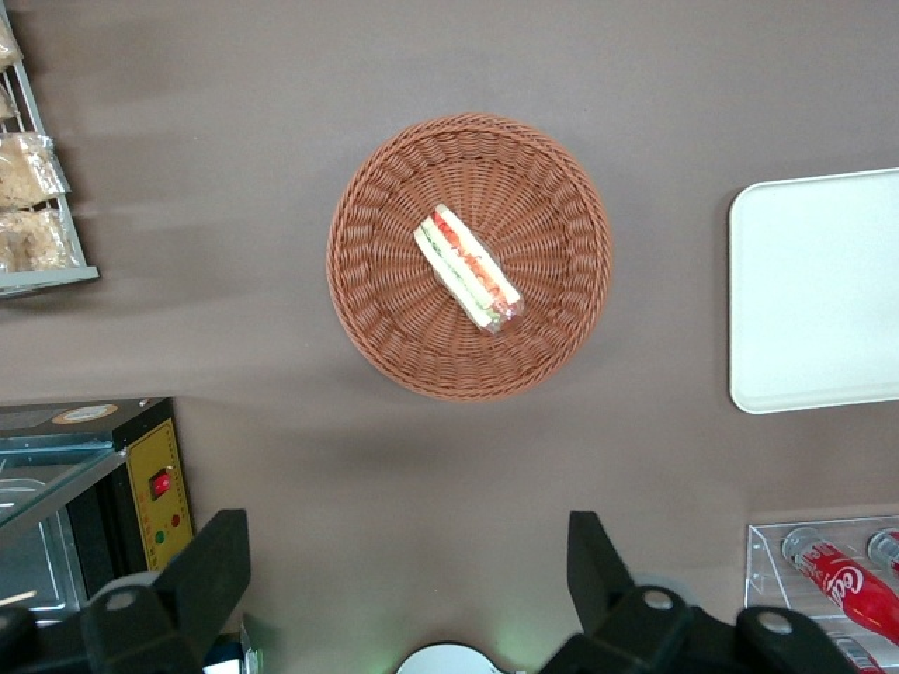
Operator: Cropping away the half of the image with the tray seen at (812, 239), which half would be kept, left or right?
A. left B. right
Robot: A.
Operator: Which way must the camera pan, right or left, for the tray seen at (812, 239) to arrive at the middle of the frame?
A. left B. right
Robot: B.
